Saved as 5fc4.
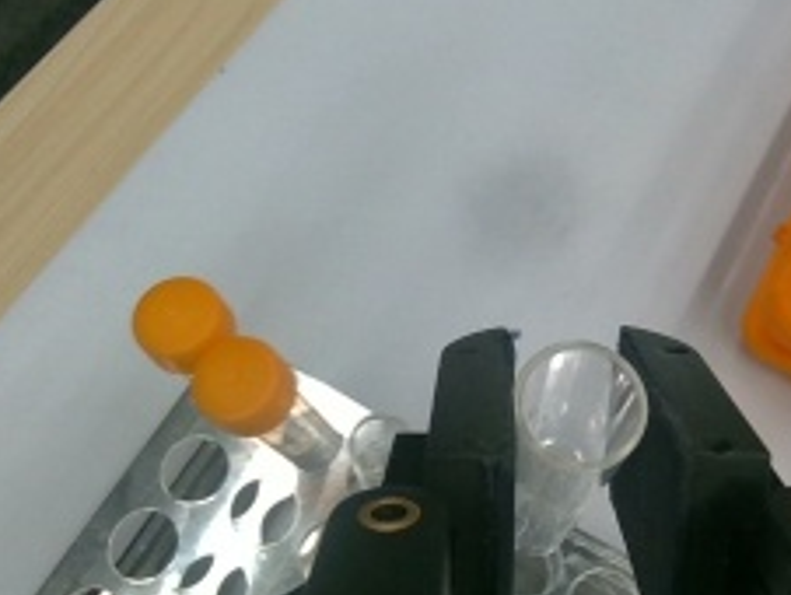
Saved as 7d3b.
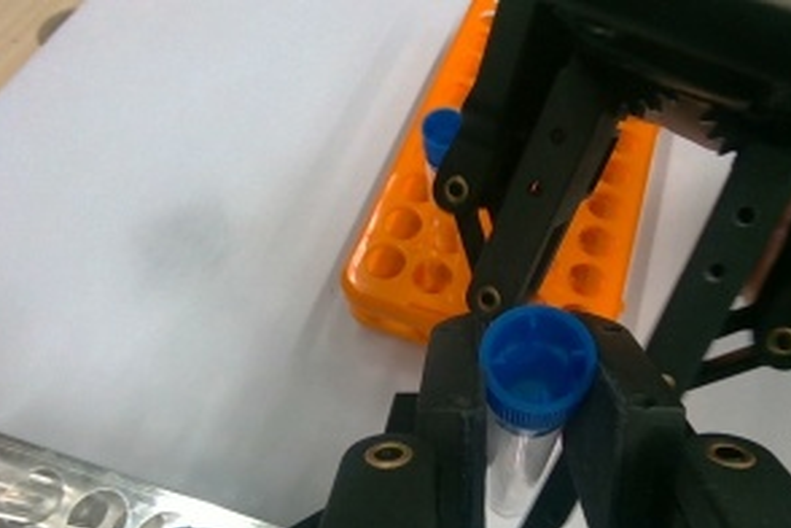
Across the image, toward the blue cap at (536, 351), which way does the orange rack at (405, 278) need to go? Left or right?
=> right
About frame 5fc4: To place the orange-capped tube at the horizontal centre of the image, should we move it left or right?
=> right
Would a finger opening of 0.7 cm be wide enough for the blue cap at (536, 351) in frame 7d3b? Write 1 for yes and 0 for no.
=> 0
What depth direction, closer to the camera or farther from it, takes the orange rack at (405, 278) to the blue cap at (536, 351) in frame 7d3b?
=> closer
